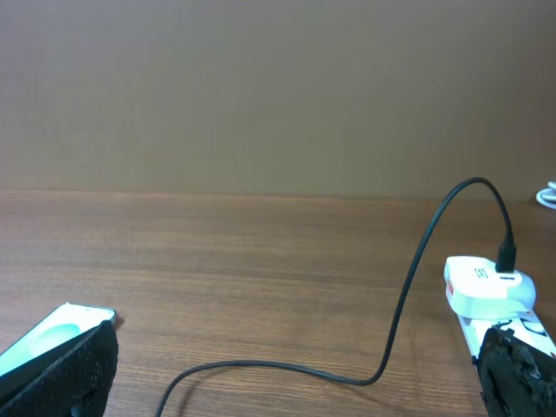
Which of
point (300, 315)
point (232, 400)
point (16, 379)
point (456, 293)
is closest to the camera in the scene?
point (16, 379)

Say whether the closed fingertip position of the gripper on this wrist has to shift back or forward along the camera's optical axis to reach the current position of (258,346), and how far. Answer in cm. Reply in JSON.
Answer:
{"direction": "forward", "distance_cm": 24.7}

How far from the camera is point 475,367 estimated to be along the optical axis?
30.5cm

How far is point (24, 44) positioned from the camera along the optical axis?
23.83 inches

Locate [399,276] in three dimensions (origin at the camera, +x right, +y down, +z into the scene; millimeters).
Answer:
(140, 78, 425)

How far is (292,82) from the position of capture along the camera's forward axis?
1.869 feet

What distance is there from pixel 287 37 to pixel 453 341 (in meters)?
0.448

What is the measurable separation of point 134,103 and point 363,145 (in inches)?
14.80

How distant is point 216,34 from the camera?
555 millimetres

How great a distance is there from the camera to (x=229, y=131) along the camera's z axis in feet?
2.029

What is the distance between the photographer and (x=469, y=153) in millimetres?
575

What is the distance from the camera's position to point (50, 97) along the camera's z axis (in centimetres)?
63.9

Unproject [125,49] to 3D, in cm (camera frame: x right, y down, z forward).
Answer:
(-23.2, -24.4, 58.5)

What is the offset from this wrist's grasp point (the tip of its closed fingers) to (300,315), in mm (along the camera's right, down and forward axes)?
(18, 73, 281)

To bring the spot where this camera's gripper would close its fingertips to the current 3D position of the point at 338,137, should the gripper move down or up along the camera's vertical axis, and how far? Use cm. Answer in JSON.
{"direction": "up", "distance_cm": 14.8}

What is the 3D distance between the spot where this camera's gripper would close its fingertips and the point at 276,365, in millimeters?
247

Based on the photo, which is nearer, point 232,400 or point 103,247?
point 232,400

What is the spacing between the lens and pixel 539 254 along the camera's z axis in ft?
1.474

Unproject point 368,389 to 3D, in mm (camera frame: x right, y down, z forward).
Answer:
(72, 144, 293)

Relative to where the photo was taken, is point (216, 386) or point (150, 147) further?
point (150, 147)

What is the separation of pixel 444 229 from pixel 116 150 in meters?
0.550

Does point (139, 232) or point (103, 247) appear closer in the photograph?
point (103, 247)

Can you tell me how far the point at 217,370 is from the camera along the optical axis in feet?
1.052

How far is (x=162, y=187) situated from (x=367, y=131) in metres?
0.369

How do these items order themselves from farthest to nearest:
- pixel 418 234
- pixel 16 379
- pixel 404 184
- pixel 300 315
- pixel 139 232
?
pixel 404 184
pixel 139 232
pixel 418 234
pixel 300 315
pixel 16 379

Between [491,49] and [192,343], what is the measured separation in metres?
0.538

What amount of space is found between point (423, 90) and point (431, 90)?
12 millimetres
